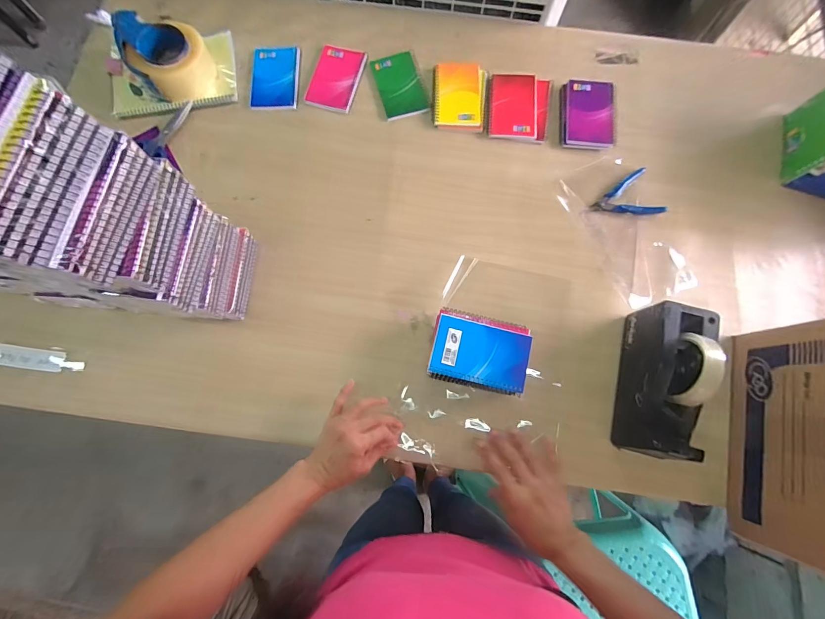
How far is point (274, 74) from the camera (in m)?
0.64
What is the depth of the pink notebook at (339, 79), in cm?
64.8
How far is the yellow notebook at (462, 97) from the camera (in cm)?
63.4
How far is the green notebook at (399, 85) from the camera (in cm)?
64.2
